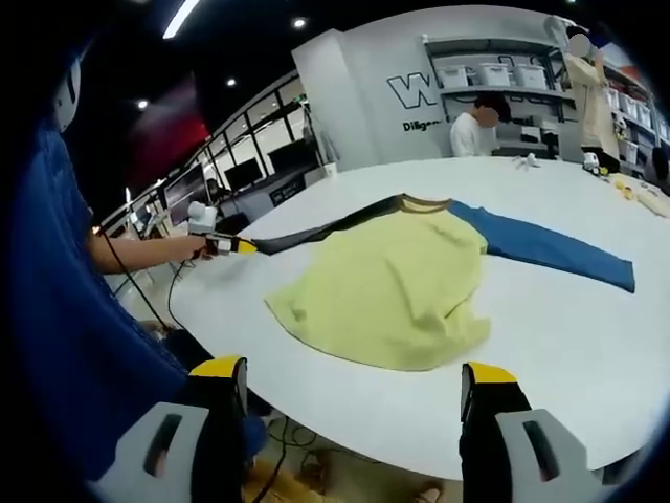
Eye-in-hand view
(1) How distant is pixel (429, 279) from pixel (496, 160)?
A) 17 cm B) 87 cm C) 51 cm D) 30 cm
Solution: B
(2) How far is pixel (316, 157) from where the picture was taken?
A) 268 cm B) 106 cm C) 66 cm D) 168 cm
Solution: A
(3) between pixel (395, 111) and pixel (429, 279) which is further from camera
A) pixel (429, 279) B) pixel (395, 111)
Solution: B
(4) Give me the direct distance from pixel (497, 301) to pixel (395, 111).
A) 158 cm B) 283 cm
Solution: B
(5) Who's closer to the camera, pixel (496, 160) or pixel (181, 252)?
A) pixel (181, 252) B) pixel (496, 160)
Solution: A
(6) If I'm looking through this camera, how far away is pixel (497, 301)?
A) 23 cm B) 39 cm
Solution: A
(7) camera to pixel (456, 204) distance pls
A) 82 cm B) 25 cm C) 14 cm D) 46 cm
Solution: D
